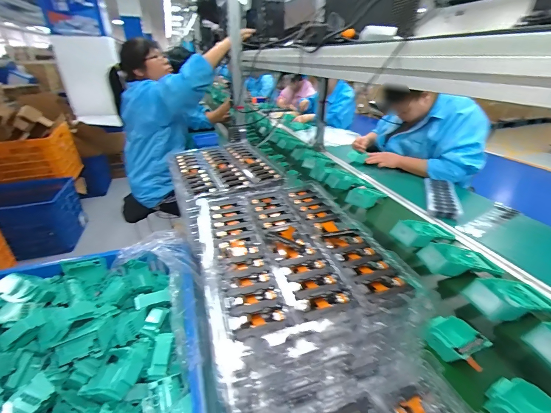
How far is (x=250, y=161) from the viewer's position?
32.51 inches

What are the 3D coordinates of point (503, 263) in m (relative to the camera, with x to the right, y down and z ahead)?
(0.606, 0.153, 0.737)

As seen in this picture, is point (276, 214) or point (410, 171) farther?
point (410, 171)

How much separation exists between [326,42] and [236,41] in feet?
2.684

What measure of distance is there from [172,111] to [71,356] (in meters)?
1.138

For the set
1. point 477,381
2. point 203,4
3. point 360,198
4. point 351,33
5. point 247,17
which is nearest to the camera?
point 477,381

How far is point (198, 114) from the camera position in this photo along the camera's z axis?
6.767 feet

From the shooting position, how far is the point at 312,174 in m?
1.263

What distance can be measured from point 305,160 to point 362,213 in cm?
45.7

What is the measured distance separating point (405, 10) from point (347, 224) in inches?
25.80

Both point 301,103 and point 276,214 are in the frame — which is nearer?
point 276,214

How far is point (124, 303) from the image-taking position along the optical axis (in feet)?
2.103

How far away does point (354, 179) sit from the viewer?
1166 millimetres

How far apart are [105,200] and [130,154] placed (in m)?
1.262

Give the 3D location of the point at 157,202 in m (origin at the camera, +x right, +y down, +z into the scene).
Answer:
(-0.649, -0.025, 1.525)

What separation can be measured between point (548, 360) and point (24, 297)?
0.928 meters

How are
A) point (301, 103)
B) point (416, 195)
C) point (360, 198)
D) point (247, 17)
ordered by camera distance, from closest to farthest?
point (360, 198)
point (416, 195)
point (247, 17)
point (301, 103)

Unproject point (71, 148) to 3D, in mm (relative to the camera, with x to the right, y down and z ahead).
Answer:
(-1675, -475, 2270)

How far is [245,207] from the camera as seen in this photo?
57.7cm

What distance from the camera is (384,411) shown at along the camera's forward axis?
12.74 inches

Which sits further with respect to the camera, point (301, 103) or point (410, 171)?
point (301, 103)

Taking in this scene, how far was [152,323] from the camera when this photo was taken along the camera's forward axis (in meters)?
0.575

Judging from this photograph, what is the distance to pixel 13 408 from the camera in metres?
0.389
